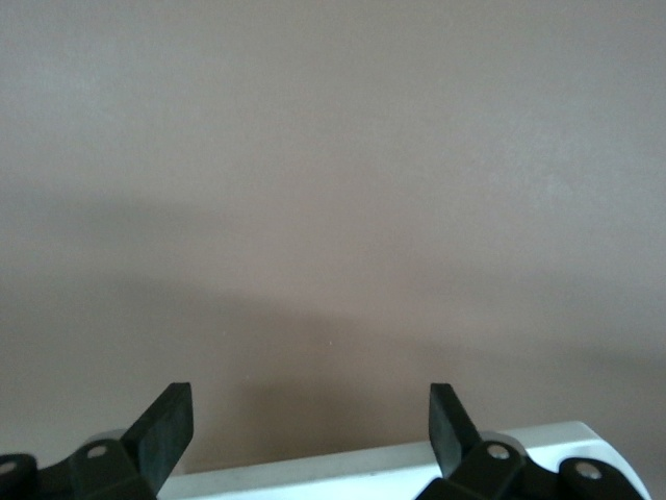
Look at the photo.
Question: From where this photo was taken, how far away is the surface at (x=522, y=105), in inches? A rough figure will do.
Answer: About 13 inches.

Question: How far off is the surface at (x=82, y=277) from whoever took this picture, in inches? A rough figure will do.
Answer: About 14 inches.

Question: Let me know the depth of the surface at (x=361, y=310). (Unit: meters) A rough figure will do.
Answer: About 0.35 meters.

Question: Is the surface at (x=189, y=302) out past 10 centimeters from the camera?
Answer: Yes.

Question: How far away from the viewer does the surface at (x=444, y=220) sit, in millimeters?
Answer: About 339 millimeters.

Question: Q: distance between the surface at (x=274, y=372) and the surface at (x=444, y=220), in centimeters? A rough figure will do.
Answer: About 20 centimeters.

